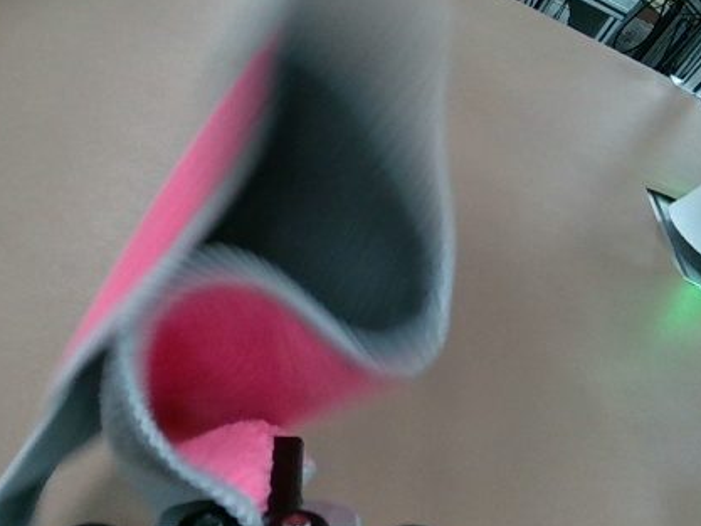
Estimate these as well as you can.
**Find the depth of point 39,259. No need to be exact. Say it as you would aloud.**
Four hundred seven millimetres

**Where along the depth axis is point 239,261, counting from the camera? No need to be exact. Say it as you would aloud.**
One hundred fifty-six millimetres

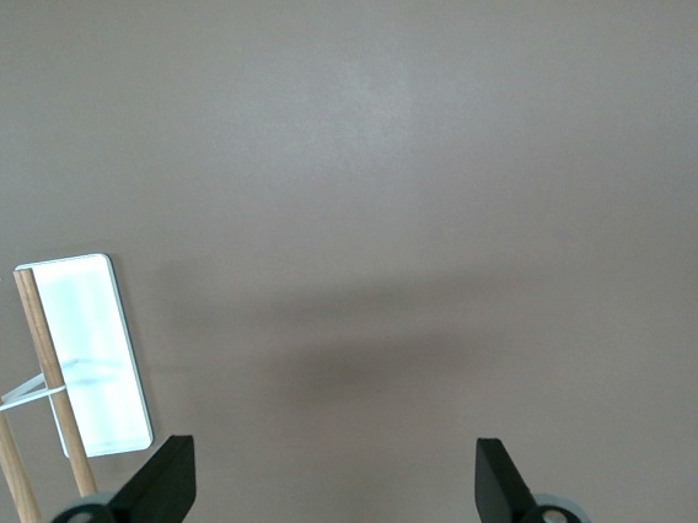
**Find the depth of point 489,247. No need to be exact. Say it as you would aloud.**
Five hundred thirty millimetres

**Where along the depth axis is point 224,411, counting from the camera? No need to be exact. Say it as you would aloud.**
Five hundred seventy-four millimetres

